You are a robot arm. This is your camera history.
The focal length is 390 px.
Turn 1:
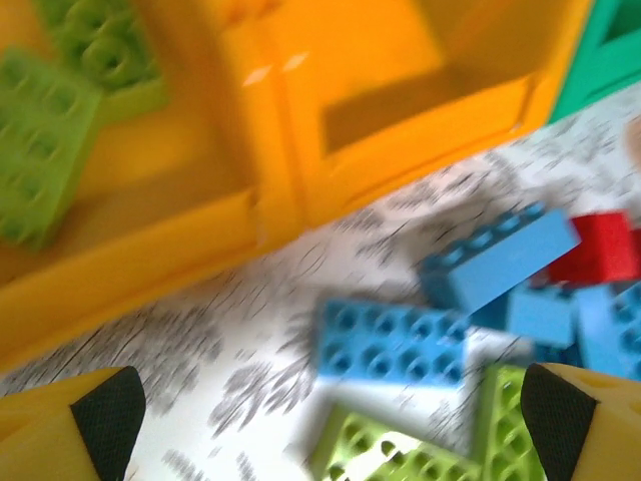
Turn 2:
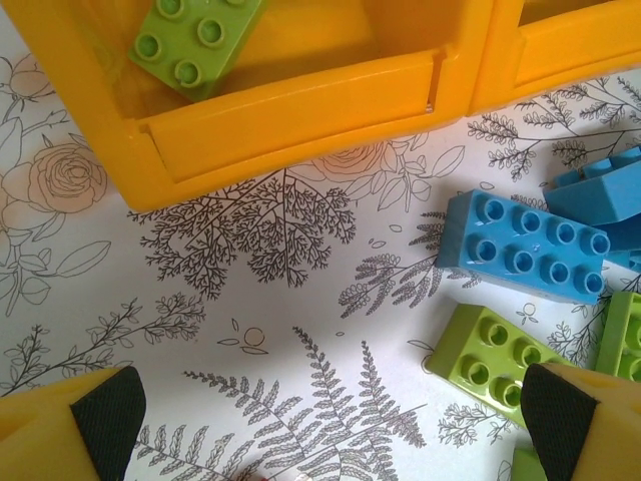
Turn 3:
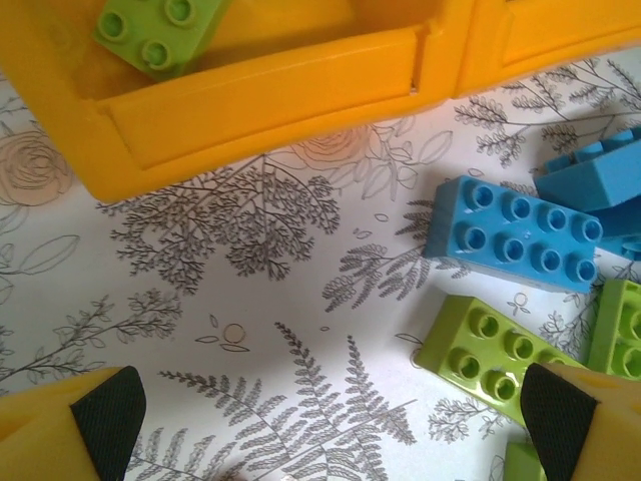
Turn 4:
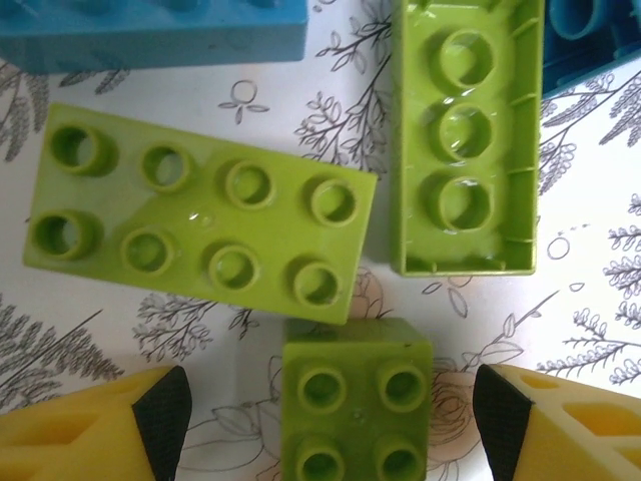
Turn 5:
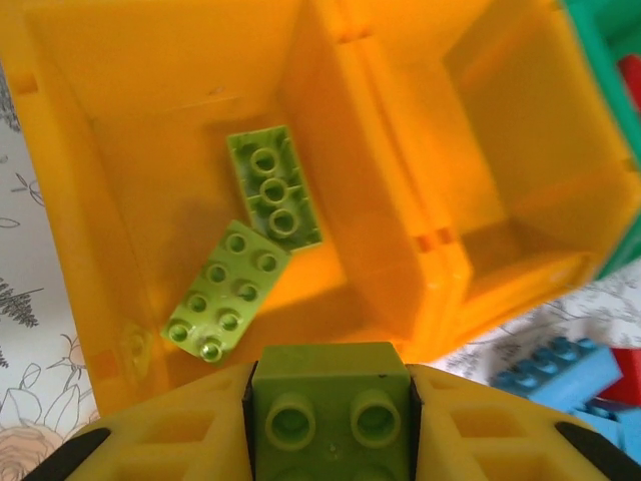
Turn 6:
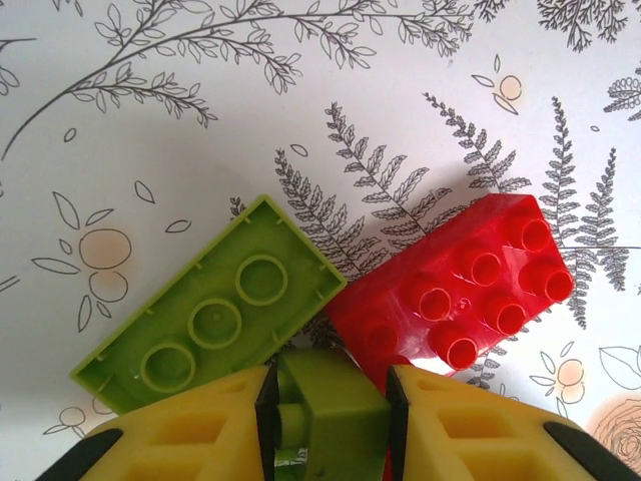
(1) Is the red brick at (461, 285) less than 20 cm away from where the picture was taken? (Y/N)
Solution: Y
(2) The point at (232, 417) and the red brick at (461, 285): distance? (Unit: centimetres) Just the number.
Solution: 6.7
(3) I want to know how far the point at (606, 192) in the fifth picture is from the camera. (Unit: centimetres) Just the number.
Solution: 19.7
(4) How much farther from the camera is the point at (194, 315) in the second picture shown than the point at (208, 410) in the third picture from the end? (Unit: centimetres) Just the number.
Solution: 4.9
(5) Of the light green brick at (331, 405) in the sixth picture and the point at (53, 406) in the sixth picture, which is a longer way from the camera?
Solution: point at (53, 406) in the sixth picture
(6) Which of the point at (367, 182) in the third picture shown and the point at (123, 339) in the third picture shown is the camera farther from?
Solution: point at (367, 182) in the third picture shown
